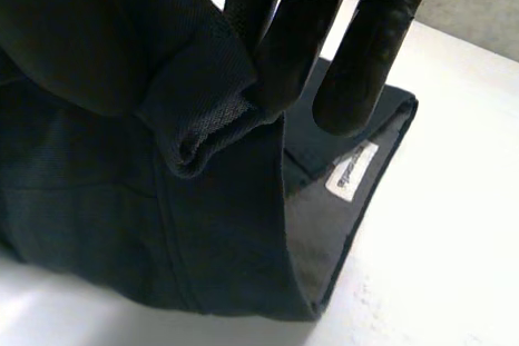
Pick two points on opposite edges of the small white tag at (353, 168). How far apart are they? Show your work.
Real size ≈ 1.6 cm
Edge pixels: (340, 162), (363, 174)
Size in pixels = √((363 - 340)² + (174 - 162)²) = 26 px
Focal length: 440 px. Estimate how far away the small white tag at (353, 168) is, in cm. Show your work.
Distance = focal length · real size / size in pixels = 440 · 1.6 / 26 = 27.1 cm
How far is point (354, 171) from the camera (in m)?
0.27
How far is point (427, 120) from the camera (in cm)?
36.5
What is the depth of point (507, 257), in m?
0.24
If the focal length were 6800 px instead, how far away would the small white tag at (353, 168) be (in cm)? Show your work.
Distance = focal length · real size / size in pixels = 6800 · 1.6 / 26 = 418.5 cm
